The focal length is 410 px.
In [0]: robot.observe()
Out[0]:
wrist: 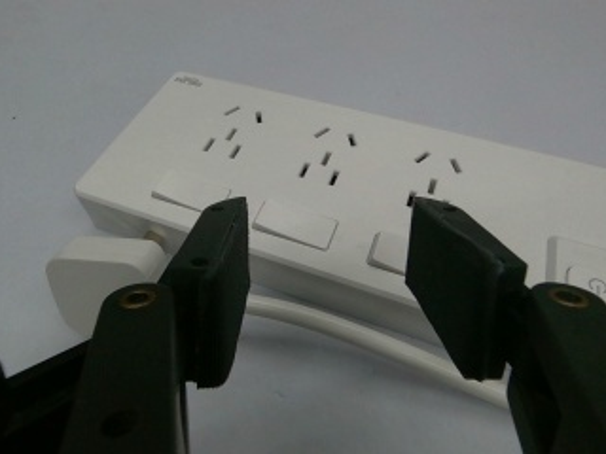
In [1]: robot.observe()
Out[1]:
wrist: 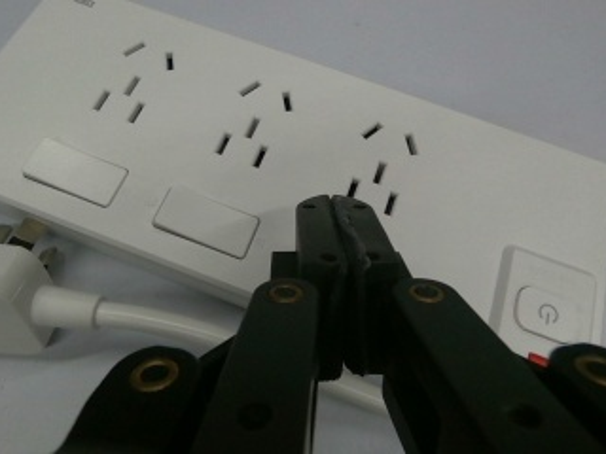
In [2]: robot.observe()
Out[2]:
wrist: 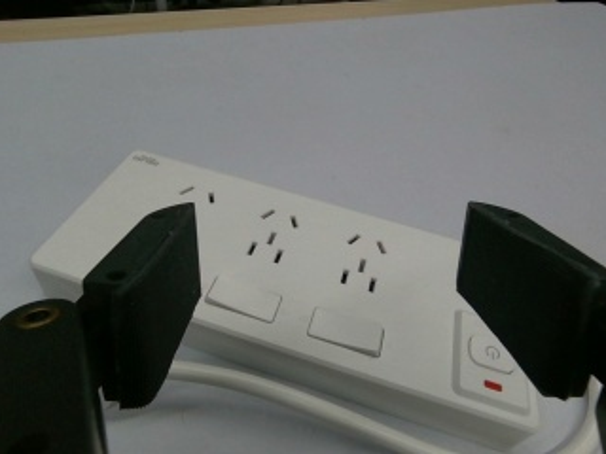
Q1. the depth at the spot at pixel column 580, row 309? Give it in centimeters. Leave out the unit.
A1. 7.3

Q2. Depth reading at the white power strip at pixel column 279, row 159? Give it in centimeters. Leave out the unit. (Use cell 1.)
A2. 13.4

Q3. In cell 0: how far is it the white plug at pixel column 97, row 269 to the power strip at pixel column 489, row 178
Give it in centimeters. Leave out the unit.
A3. 15.0

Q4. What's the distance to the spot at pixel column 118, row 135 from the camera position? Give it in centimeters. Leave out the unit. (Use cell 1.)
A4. 13.4

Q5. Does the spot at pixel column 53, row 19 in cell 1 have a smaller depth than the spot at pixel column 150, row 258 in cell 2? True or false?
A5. False

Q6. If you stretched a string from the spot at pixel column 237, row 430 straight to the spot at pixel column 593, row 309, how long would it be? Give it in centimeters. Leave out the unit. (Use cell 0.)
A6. 11.3

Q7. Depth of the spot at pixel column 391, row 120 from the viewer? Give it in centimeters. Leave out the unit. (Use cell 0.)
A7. 18.7

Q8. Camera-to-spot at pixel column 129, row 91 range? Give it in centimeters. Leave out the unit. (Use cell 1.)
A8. 14.0

